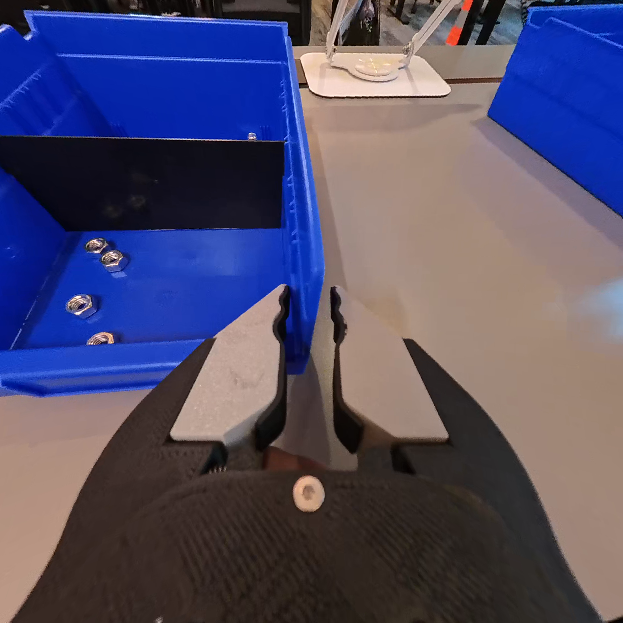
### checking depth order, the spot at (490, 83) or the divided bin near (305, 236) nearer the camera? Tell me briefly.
The divided bin near (305, 236) sits closer.

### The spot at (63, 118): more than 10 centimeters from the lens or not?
yes

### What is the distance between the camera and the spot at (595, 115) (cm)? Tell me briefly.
27 centimeters or so.

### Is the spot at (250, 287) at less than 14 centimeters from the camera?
no

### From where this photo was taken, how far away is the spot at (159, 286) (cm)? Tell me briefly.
The spot at (159, 286) sits about 20 centimeters away.

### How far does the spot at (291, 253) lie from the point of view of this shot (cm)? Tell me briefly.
The depth is 16 centimeters.

